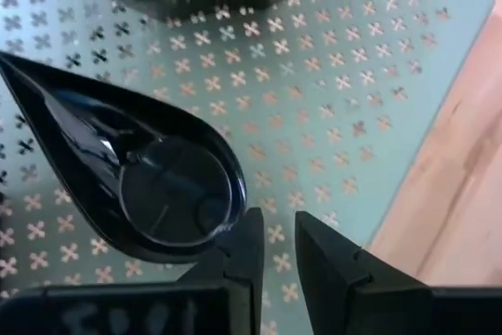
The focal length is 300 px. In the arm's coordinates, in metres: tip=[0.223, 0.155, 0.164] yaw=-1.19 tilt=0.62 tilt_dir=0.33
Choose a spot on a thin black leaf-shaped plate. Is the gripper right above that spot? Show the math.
Thin black leaf-shaped plate: pixel (144, 162)
Spot straight below the gripper: (280, 225)
Offset right in the picture ≈ -0.048 m
Offset up in the picture ≈ 0.019 m
Picture right, in the arm's axes = (cos(yaw), sin(yaw)) = (cos(-1.19), sin(-1.19)) = (0.372, -0.928)
Picture up, in the arm's axes = (-sin(yaw), cos(yaw)) = (0.928, 0.372)
Move = offset right × picture right + offset up × picture up = -0.048 × (0.372, -0.928) + 0.019 × (0.928, 0.372) = (0.000, 0.052) m
New position = tip + move = (0.223, 0.155) + (0.000, 0.052) = (0.223, 0.207) m
Length of the move = √(0.000² + 0.052²) = 0.052 m
Lined up (within 0.02 m)? 0.052 ≥ 0.02, so no
